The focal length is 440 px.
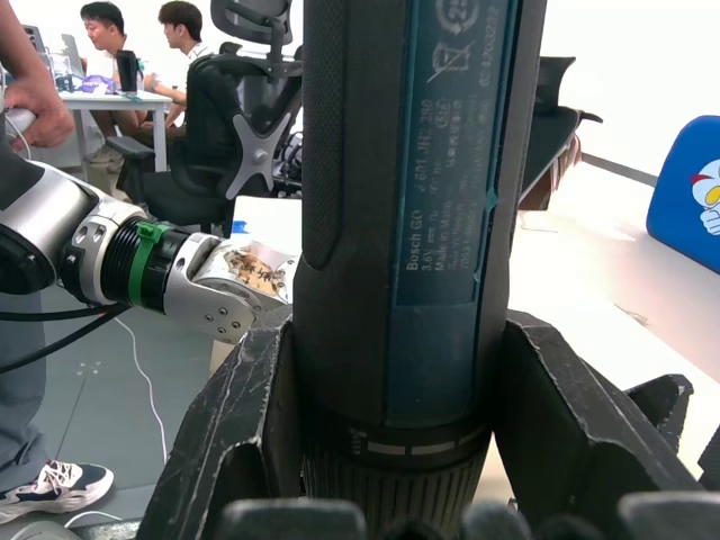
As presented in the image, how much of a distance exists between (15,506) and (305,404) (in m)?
1.24

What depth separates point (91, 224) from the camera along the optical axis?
245 mm

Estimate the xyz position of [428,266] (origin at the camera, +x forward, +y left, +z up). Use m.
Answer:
(0.062, -0.009, 0.000)

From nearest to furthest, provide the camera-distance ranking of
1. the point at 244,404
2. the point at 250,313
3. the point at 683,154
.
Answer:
the point at 244,404
the point at 250,313
the point at 683,154

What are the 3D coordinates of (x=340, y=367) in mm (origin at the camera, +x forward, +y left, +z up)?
(69, 3, -16)

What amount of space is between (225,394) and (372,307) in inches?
0.96

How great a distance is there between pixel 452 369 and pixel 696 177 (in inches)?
29.04

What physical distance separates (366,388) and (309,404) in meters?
0.01

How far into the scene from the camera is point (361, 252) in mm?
62

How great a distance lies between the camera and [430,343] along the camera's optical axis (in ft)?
0.21

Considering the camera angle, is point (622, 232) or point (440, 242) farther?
point (622, 232)

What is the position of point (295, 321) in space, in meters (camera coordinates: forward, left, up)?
(0.076, 0.012, -0.010)

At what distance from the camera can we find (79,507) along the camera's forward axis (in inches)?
38.00

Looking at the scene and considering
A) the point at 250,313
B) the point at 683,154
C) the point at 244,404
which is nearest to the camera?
the point at 244,404

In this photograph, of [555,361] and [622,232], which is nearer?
[555,361]

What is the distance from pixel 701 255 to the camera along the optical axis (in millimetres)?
601

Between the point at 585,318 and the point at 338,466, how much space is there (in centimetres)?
40.6

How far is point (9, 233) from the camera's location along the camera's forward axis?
0.753 feet

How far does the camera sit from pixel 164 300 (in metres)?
0.26

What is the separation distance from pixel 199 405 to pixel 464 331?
40mm

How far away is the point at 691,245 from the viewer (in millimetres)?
618

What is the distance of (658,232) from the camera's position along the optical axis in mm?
680
